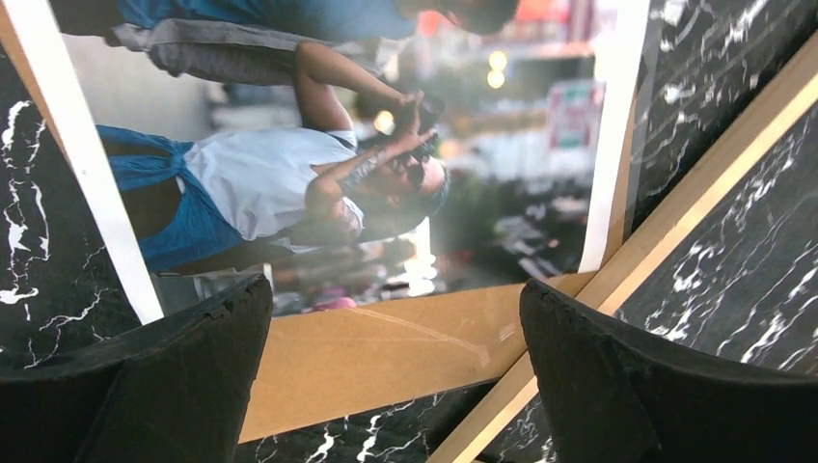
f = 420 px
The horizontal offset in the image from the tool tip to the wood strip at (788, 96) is 23.0 centimeters to the right.
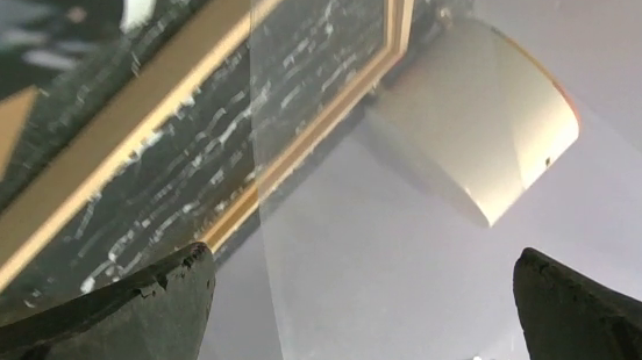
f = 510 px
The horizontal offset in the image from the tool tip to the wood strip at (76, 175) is 14.9 centimeters to the left.
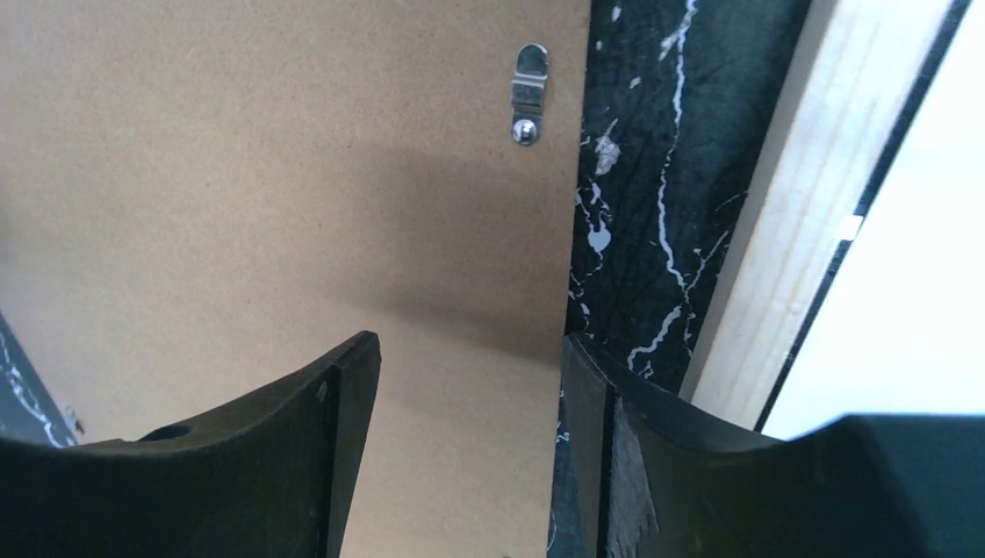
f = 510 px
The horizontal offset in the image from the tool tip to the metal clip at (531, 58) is 1.7 centimeters to the right.
